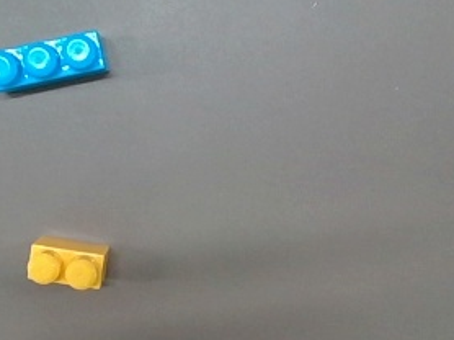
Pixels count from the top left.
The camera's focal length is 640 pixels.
Scanning sideways across the image, starting from which edge, left or right, would the blue brick at column 71, row 58 turn up sooner? Answer in JSON. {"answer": "left"}
If the blue brick at column 71, row 58 swapped spots with whatever lies at the centre of the frame, would the centre item head left or right? Answer in JSON. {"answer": "left"}
Which way does the yellow block at column 67, row 262 travel if it's shoved outward, away from the photo's middle, right or left? Answer in JSON. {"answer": "left"}
